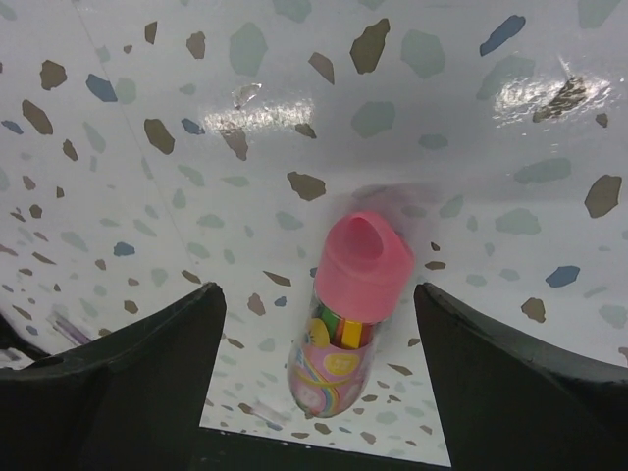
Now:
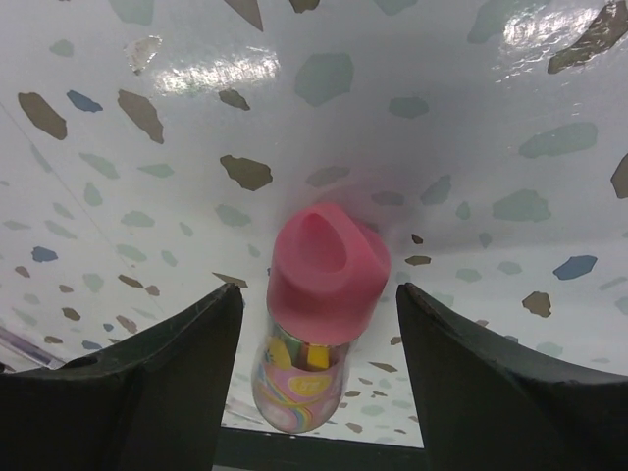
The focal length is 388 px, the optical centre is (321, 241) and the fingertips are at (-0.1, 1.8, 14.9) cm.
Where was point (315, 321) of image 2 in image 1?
[355, 298]
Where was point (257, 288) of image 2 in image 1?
[299, 288]
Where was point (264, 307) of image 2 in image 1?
[307, 299]
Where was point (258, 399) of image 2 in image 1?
[293, 384]
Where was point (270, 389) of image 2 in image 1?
[306, 369]
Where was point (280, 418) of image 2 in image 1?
[310, 399]
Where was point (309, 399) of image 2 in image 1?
[339, 379]
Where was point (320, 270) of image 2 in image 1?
[362, 258]
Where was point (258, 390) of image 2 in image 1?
[294, 374]
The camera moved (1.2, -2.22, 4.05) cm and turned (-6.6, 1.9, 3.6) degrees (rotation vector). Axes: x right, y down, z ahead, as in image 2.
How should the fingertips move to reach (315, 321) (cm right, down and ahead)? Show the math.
In image 1: (355, 298)
Lens distortion: small
With the camera's turn undone = (355, 298) rotated by (6.6, -1.9, -3.6) degrees = (344, 251)
Disparity in y = 251 - 321 = -70 px
Pixels from centre = 251 - 241 = 10 px
Depth = (focal length · move down - pixels from centre · move ahead) / disparity = (388 · (-2.22) - 10 · 4.05) / (-70) = (-861.36 - 40.5) / (-70) = -901.86 / (-70) = 12.9 cm
Right of the camera = (x - centre x) · depth / focal length = (315 - 321) · 12.9 / 388 = -0.2 cm
Down from the camera = (y - centre y) · depth / focal length = (321 - 241) · 12.9 / 388 = 2.7 cm
From the fingertips = (right, down, depth) - fingertips = (-0.2, 2.7, 12.9) - (-0.1, 1.8, 14.9) = (-0.1, 0.9, -2.0) cm
Would the fingertips close on that exact spot? maybe
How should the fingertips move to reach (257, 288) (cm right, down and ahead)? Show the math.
In image 1: (299, 288)
Lens distortion: small
With the camera's turn undone = (299, 288) rotated by (6.6, -1.9, -3.6) degrees = (288, 245)
Disparity in y = 245 - 288 = -43 px
Pixels from centre = 245 - 241 = 4 px
Depth = (focal length · move down - pixels from centre · move ahead) / disparity = (388 · (-2.22) - 4 · 4.05) / (-43) = (-861.36 - 16.2) / (-43) = -877.56 / (-43) = 20.4 cm
Right of the camera = (x - centre x) · depth / focal length = (257 - 321) · 20.4 / 388 = -3.4 cm
Down from the camera = (y - centre y) · depth / focal length = (288 - 241) · 20.4 / 388 = 2.5 cm
From the fingertips = (right, down, depth) - fingertips = (-3.4, 2.5, 20.4) - (-0.1, 1.8, 14.9) = (-3.3, 0.7, 5.5) cm
Would the fingertips close on that exact spot? no
